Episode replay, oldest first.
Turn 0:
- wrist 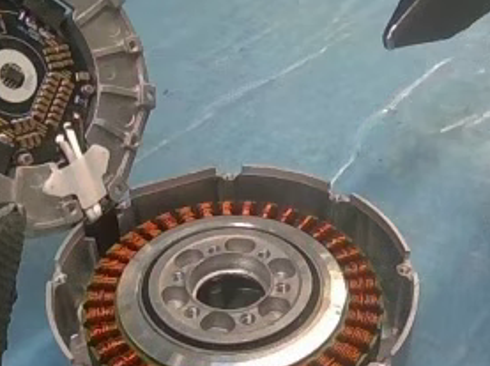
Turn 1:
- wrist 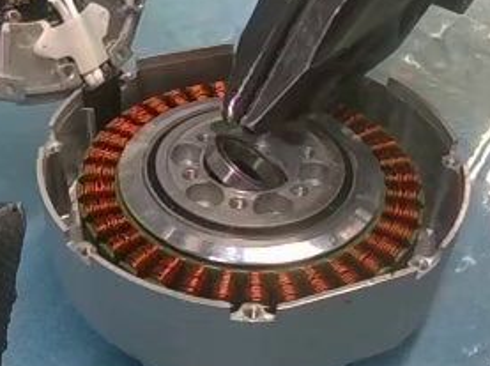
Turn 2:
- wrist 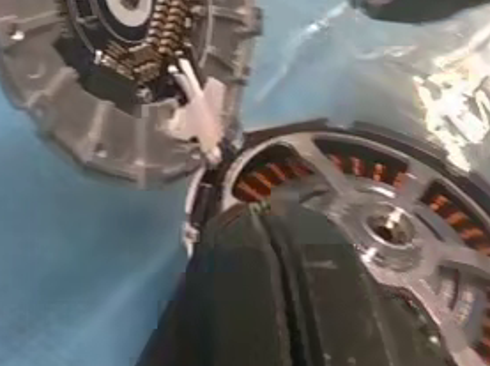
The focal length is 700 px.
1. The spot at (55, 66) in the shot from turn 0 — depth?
7.7 inches
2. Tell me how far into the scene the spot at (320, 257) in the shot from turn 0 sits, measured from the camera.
7.4 inches
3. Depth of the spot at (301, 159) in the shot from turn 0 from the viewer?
10.9 inches
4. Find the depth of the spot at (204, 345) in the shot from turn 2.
2.7 inches
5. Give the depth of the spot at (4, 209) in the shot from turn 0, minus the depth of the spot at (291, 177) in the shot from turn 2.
-3.5 inches
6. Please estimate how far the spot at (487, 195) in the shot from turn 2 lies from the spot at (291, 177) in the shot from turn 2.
2.1 inches
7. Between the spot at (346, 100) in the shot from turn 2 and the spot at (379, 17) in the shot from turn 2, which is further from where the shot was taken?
the spot at (346, 100) in the shot from turn 2
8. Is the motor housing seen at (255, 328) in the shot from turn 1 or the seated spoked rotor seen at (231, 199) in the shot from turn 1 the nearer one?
the motor housing
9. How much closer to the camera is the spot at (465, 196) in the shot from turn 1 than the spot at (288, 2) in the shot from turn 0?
11.0 inches
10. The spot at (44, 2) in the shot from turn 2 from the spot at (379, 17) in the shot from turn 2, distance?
3.1 inches
